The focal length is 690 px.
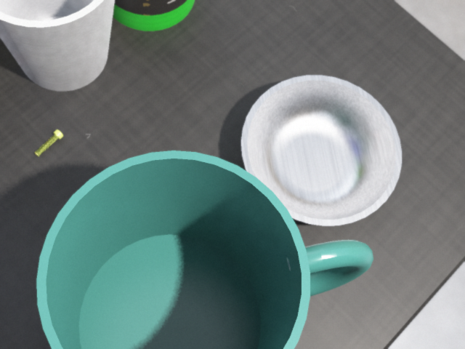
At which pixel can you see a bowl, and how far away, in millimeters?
(322, 149), 357 millimeters

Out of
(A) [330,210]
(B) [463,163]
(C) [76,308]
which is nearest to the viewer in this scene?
(C) [76,308]

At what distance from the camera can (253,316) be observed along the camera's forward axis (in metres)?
0.323

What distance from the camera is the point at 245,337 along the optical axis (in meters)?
0.319

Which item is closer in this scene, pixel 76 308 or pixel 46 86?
pixel 76 308

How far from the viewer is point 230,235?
30.5cm

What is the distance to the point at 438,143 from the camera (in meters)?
0.370

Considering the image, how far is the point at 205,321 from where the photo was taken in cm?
32.0

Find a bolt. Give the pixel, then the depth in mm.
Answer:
[49,142], 344 mm

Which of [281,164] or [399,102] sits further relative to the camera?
[399,102]

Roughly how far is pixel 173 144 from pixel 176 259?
0.062 metres

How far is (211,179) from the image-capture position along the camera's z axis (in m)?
0.256

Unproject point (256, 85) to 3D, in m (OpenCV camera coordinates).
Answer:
(0.013, -0.048, 0.371)

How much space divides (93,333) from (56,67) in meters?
0.126

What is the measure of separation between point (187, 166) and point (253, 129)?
0.322ft

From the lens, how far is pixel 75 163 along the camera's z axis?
1.132ft

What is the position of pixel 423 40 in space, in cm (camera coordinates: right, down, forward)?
(10.9, -7.7, 39.2)

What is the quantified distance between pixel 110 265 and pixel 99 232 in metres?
0.050

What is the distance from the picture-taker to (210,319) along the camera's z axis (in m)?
0.321
